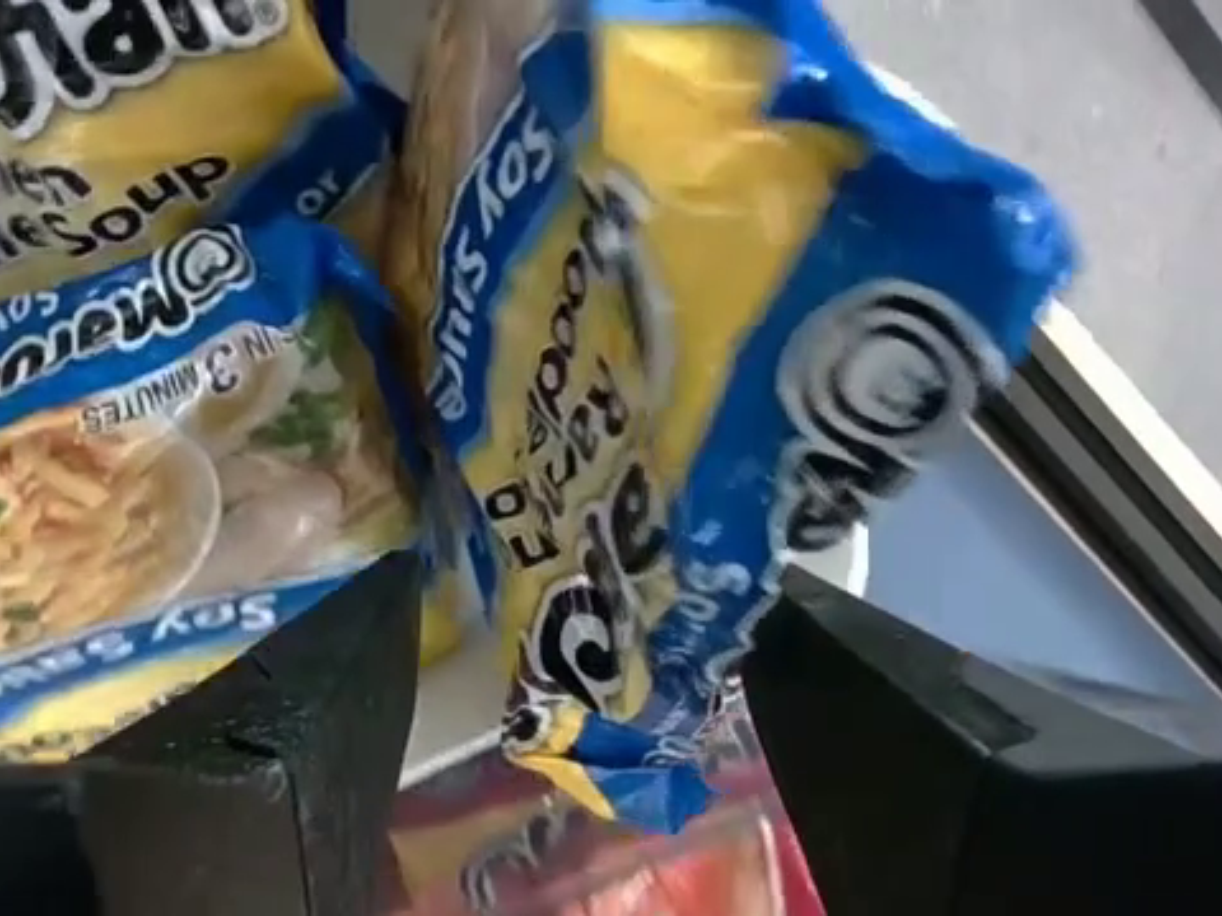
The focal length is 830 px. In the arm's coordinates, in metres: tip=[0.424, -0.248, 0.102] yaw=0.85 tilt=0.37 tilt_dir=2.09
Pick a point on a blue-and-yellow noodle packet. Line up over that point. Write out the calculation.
Blue-and-yellow noodle packet: at (663, 433)
Spot straight below the gripper: (599, 593)
Offset right in the picture ~ -0.003 m
Offset up in the picture ~ 0.021 m
Picture right, in the arm's axes = (cos(yaw), sin(yaw)) = (cos(0.85), sin(0.85)) = (0.660, 0.751)
Picture up, in the arm's axes = (-sin(yaw), cos(yaw)) = (-0.751, 0.660)
Move = offset right * picture right + offset up * picture up = -0.003 * (0.660, 0.751) + 0.021 * (-0.751, 0.660) = (-0.018, 0.012) m
Target = tip + move = (0.424, -0.248) + (-0.018, 0.012) = (0.406, -0.236) m
Length of the move = sqrt((-0.018)**2 + 0.012**2) = 0.022 m
Lined up already (within 0.02 m)? 0.022 >= 0.02, so no
